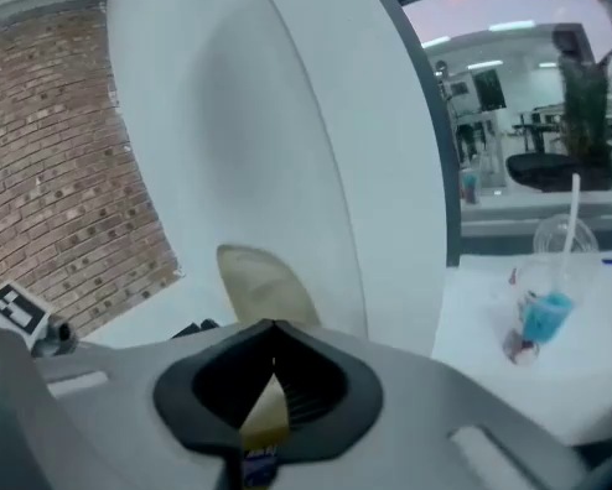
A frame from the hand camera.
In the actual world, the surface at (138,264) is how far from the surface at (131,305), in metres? 0.225 m
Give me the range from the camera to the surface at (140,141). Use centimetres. 54.3 cm
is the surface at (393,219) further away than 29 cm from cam Nope
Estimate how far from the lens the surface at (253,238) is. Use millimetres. 355 mm
